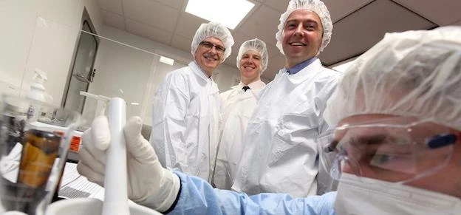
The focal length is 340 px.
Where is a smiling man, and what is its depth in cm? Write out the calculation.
Position in the image: (190, 106)
Edge pixels: (177, 168), (211, 22)
Size in pixels = sqrt((211 - 177)**2 + (168 - 22)**2) = 150 px
Real size ~ 81.2 cm
Distance = focal length * real size / size in pixels = 340 * 81.2 / 150 = 184.1 cm
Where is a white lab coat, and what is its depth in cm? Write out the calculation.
Position in the image: (287, 133)
Edge pixels: (261, 192), (318, 59)
Size in pixels = sqrt((318 - 261)**2 + (192 - 59)**2) = 145 px
Real size ~ 59.6 cm
Distance = focal length * real size / size in pixels = 340 * 59.6 / 145 = 139.8 cm
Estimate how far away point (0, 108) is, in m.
0.56
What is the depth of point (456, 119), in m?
0.71
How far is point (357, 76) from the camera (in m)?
0.81
